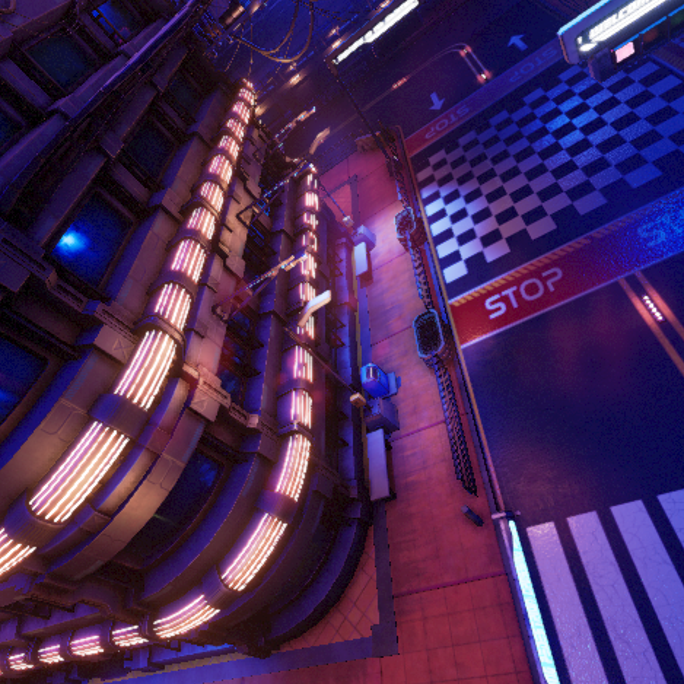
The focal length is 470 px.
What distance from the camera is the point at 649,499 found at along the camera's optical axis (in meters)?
11.2

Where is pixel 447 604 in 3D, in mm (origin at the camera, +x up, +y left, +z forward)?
(-6899, -2743, 12106)

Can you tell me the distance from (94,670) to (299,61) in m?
48.8

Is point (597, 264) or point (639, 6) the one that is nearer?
point (639, 6)

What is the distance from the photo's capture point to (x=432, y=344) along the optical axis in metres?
17.0

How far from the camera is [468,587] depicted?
12064 mm

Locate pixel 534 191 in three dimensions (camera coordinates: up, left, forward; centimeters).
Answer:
(636, -816, 2026)

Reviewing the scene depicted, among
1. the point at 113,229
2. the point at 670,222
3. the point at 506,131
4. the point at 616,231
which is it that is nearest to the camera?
the point at 113,229

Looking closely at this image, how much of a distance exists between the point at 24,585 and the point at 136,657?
8592 mm

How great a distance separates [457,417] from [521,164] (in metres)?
13.3

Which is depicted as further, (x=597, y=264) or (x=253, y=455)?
(x=597, y=264)

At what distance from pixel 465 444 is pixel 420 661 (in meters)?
6.01

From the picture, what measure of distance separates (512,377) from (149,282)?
446 inches

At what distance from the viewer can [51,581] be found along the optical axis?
9629mm

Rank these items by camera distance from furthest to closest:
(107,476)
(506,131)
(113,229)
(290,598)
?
(506,131), (290,598), (113,229), (107,476)

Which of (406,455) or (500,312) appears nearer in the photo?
(406,455)

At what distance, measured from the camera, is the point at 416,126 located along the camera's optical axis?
30981 mm

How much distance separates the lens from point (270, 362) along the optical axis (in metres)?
14.2

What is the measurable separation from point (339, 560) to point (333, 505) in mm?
1609

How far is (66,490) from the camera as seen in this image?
8040 mm

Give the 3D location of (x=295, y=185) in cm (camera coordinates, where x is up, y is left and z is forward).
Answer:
(750, 228, 2271)

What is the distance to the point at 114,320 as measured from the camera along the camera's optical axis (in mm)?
9430

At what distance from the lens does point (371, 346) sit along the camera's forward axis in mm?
20086
